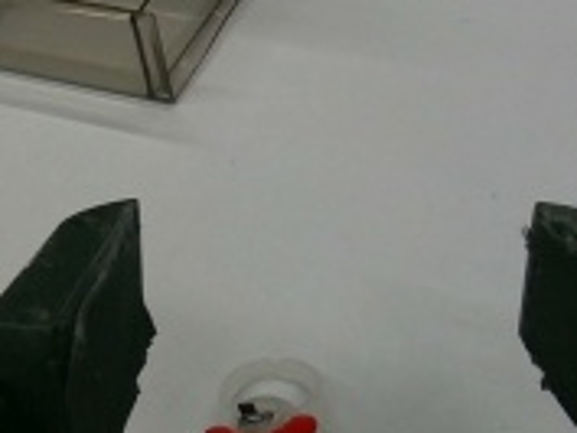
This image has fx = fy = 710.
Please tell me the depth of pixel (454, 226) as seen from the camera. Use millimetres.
170 millimetres

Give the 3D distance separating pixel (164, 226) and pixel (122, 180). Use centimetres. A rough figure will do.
2 centimetres

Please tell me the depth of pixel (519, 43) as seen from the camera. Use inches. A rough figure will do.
9 inches

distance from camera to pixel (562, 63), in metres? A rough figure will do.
0.21 metres

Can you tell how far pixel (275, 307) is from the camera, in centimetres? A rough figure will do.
16 centimetres

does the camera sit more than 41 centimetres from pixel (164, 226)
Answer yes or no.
No

